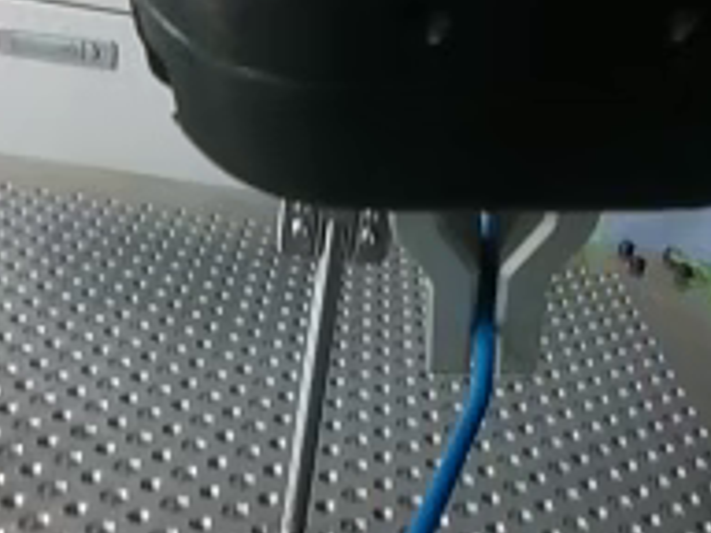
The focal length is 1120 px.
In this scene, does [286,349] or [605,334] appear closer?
[286,349]

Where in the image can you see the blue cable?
(431,497)

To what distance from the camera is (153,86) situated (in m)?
1.167

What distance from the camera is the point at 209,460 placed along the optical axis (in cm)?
40.5

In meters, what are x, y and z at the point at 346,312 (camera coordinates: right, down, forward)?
(-0.005, 0.023, 0.556)

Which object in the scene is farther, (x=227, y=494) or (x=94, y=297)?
(x=94, y=297)

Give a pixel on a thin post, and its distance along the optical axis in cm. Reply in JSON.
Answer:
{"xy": [309, 386], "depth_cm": 33.2}

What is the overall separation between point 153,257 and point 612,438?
0.259 metres

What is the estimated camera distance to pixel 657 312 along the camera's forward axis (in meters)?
0.621

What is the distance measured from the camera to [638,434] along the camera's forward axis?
1.558ft

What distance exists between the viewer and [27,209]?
2.078 feet

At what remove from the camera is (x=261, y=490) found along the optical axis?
389 mm

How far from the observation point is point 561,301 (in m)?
0.617

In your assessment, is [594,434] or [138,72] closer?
[594,434]

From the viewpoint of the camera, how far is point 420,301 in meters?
0.584

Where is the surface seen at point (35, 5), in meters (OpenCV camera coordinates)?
(-0.318, -0.259, 1.145)

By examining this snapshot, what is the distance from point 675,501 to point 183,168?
848 millimetres

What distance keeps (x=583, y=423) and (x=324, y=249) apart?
205mm

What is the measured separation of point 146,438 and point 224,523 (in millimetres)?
63
